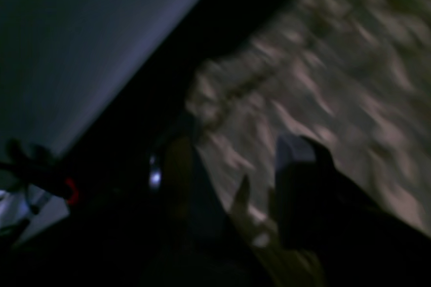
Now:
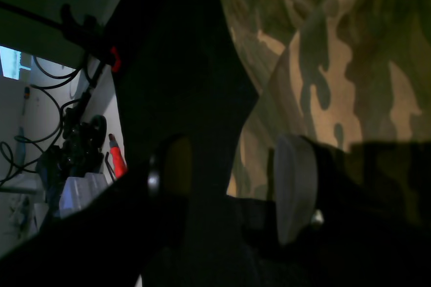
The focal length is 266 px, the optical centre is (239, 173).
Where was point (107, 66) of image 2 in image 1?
[59, 198]
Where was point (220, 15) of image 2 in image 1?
[208, 183]
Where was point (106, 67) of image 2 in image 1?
[56, 198]
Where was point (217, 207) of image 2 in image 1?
out of view
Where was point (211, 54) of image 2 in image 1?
[203, 214]
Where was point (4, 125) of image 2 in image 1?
out of view
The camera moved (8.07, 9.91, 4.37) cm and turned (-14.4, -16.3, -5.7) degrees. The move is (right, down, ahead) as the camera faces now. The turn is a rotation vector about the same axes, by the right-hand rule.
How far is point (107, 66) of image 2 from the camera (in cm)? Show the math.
In image 1: (59, 198)
Lens distortion: small
With the camera's turn undone = (59, 198) rotated by (14.4, 16.3, 5.7) degrees = (154, 119)
Parallax in y = 119 - 66 = 53 px
Pixels from centre = 119 - 173 = -54 px
Depth = (focal length × move down - pixels from centre × move ahead) / parallax = (266 × 9.91 - (-54) × 4.37) / 53 = (2636.06 - (-235.98)) / 53 = 2872.04 / 53 = 54.2 cm
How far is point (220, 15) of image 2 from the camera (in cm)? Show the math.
In image 1: (208, 183)
Lens distortion: small
With the camera's turn undone = (208, 183) rotated by (14.4, 16.3, 5.7) degrees = (287, 115)
Parallax in y = 115 - 15 = 100 px
Pixels from centre = 115 - 173 = -58 px
Depth = (focal length × move down - pixels from centre × move ahead) / parallax = (266 × 9.91 - (-58) × 4.37) / 100 = (2636.06 - (-253.46)) / 100 = 2889.52 / 100 = 28.9 cm
